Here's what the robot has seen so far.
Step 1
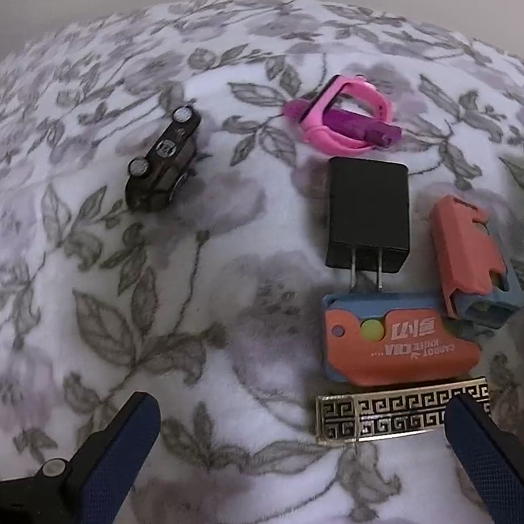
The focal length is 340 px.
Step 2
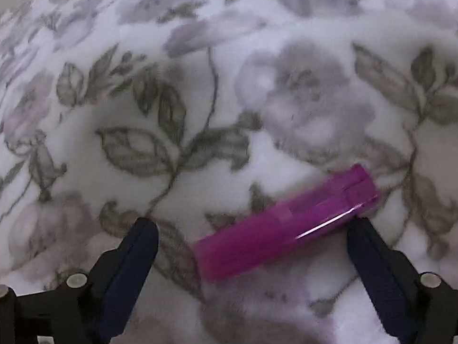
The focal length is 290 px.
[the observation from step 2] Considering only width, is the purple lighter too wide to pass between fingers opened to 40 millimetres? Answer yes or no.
No.
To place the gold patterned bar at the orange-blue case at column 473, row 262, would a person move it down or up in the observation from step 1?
Up.
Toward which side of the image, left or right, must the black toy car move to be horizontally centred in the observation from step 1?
Right.
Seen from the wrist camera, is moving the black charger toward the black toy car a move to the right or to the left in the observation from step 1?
Left.
